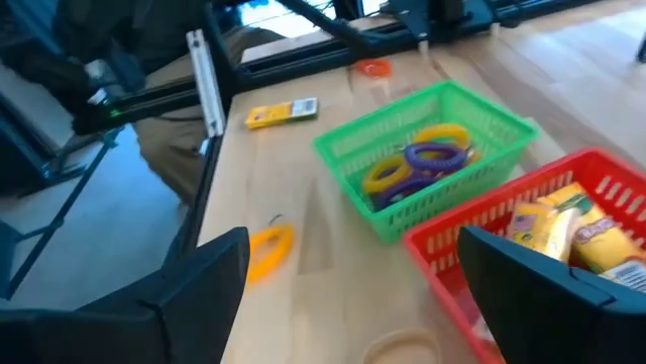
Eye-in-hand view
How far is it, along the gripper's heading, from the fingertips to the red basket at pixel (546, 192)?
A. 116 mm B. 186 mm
A.
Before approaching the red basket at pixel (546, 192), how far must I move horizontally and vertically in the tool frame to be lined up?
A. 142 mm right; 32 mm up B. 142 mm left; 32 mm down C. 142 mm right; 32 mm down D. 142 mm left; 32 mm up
C.
